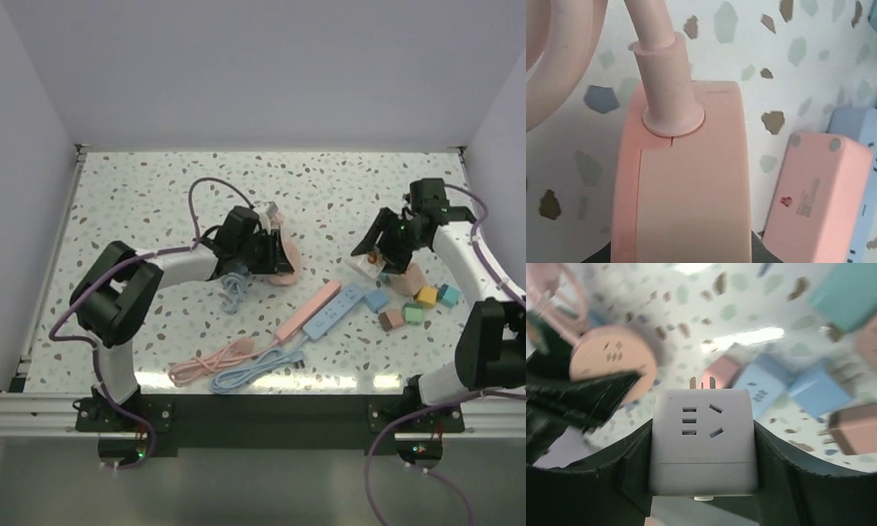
**Please compare the pink socket seen at column 681, row 246 and pixel column 564, row 208 and say which is nearer to the camera.**
the pink socket seen at column 681, row 246

**Please compare pixel column 834, row 52 and pixel column 659, row 61 and say which is nearer to the camera.**
pixel column 659, row 61

**Please compare pixel column 874, row 22 and pixel column 698, row 240 and say which is nearer to the camera.**
pixel column 698, row 240

**Please compare pixel column 549, row 149 and pixel column 777, row 192 and say which is nearer to the camera.**
pixel column 549, row 149

